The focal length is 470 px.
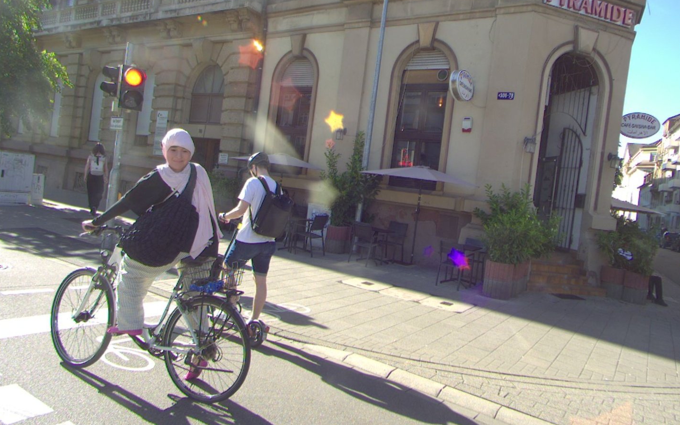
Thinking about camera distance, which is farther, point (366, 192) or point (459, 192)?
point (366, 192)

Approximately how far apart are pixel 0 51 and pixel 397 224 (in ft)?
40.5

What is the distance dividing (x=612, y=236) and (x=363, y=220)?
557cm

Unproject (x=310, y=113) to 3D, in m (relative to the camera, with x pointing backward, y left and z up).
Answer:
(-15.47, 0.95, 3.14)

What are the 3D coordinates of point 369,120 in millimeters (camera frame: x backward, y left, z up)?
(-11158, -725, 2116)

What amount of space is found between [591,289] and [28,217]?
13.0 m

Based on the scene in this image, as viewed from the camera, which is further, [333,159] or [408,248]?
[333,159]

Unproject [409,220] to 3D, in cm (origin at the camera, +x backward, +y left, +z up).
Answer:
(-1101, -166, -18)

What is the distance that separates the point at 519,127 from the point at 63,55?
19.9 m

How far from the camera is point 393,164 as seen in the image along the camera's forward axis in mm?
11516

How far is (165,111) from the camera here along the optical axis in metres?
16.5

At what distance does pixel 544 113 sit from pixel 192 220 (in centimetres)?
840

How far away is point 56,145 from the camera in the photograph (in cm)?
2131

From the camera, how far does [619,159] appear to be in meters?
9.70

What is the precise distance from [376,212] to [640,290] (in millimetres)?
5969

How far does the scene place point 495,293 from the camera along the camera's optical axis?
800 cm

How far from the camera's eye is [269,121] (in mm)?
13825

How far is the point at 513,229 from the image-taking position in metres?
8.14

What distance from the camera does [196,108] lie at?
53.4 ft

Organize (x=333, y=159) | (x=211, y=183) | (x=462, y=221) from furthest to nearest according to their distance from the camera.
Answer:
(x=333, y=159)
(x=462, y=221)
(x=211, y=183)

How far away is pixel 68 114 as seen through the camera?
2046cm

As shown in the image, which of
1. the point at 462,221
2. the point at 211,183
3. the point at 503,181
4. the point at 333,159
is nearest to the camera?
the point at 211,183

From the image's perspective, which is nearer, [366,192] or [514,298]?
[514,298]
